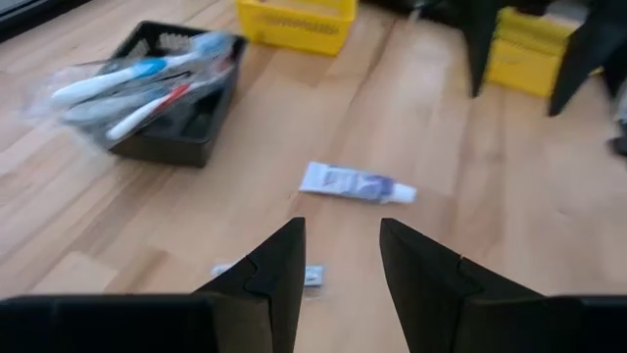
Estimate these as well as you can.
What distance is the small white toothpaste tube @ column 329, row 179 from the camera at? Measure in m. 0.29 metres, roughly.
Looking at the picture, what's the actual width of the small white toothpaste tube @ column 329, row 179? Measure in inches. Probably around 1 inch.
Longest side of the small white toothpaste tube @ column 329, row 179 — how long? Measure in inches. around 4 inches
